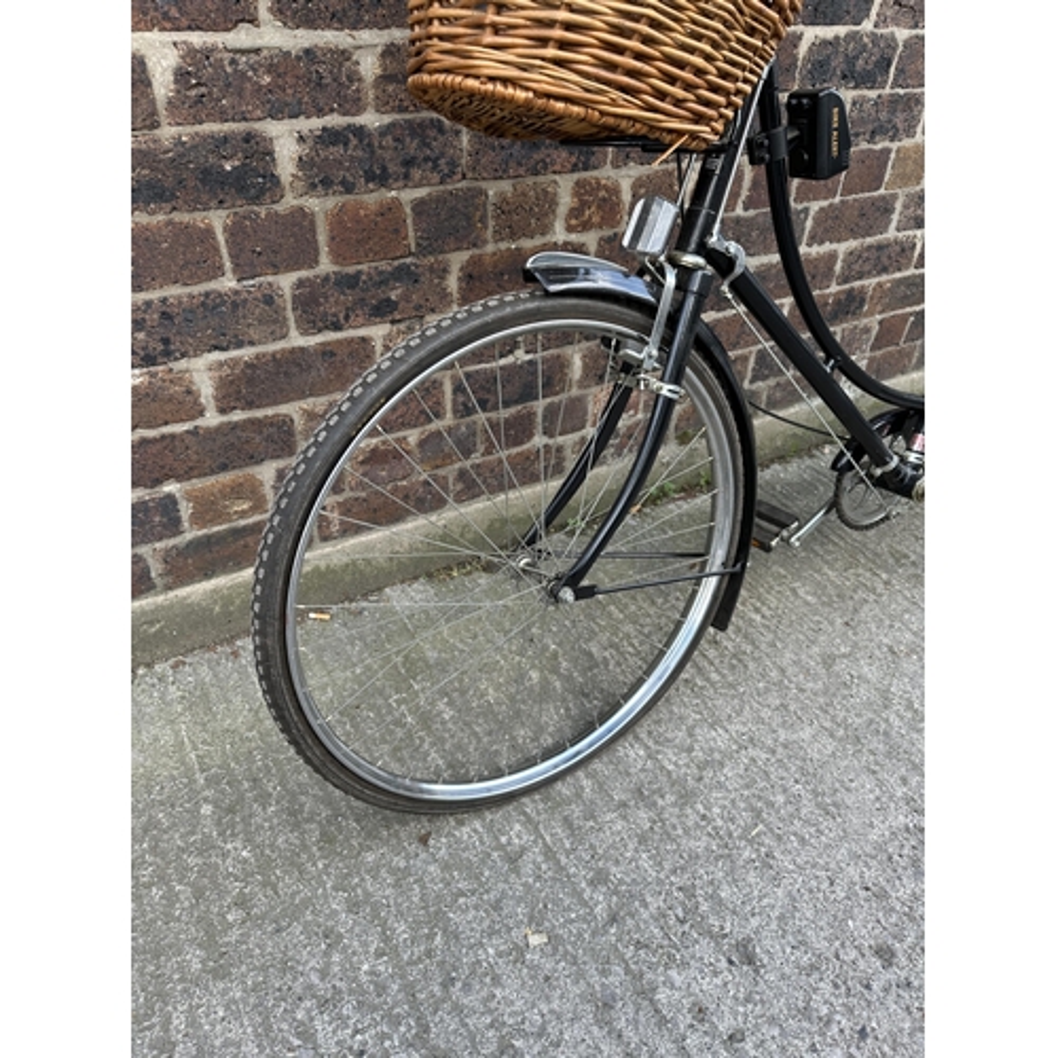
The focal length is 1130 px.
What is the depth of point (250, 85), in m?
1.244
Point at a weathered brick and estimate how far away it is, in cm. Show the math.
Location: (263, 85)
Edge pixels: (170, 89), (362, 81)
Apparent size = sqrt((362 - 170)^2 + (89 - 81)^2) = 192 px
True size: about 21.4 cm
Distance = focal length * true size / apparent size = 1130 * 21.4 / 192 = 125.9 cm
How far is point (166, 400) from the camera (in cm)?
139.2
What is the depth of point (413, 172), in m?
1.384
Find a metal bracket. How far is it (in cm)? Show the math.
Location: (661, 316)
Edge pixels: (648, 367), (671, 267)
Apparent size = sqrt((671 - 648)^2 + (367 - 267)^2) = 103 px
True size: about 10.9 cm
Distance = focal length * true size / apparent size = 1130 * 10.9 / 103 = 119.6 cm
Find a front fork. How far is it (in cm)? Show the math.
Location: (644, 451)
Edge pixels: (559, 599), (707, 274)
Apparent size = sqrt((707 - 559)^2 + (599 - 274)^2) = 357 px
True size: about 38.5 cm
Distance = focal length * true size / apparent size = 1130 * 38.5 / 357 = 121.9 cm
